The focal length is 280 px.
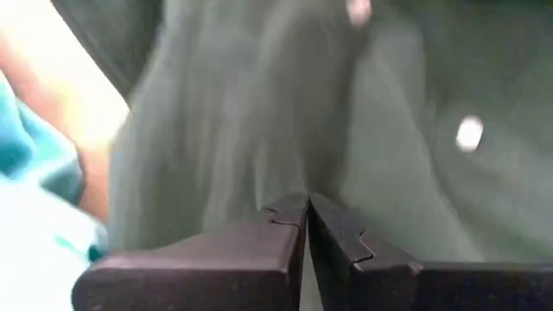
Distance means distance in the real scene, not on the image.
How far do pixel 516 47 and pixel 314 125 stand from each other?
4.31 inches

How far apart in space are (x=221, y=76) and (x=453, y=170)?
126mm

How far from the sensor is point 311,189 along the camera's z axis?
0.144 meters

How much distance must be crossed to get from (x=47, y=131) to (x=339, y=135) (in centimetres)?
16.5

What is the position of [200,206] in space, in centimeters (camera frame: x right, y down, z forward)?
(-4.0, 2.5, 14.3)

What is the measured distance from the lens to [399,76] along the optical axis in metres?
0.143

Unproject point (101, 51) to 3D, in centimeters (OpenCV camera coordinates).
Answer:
(-10.1, -6.1, 15.7)

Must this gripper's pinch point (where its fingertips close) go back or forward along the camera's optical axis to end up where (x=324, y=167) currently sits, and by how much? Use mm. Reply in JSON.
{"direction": "forward", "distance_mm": 35}

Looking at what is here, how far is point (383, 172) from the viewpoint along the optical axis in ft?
0.457

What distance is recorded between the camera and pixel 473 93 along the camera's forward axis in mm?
142

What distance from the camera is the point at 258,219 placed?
0.262 feet

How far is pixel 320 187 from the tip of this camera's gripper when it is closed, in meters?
0.036

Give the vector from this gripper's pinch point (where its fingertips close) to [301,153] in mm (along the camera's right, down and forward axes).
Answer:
(2, -21, 35)

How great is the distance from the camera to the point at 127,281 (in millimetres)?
34

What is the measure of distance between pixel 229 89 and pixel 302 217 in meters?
0.090

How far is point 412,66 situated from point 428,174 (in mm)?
56

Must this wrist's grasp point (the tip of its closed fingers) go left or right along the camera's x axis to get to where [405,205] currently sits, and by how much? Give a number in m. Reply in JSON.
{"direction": "right", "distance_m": 0.051}

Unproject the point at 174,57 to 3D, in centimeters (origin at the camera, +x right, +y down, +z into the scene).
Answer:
(-5.5, -5.4, 14.9)

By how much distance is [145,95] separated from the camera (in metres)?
0.145

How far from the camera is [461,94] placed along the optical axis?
142mm

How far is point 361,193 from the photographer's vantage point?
14.1 centimetres

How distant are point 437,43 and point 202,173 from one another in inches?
5.48
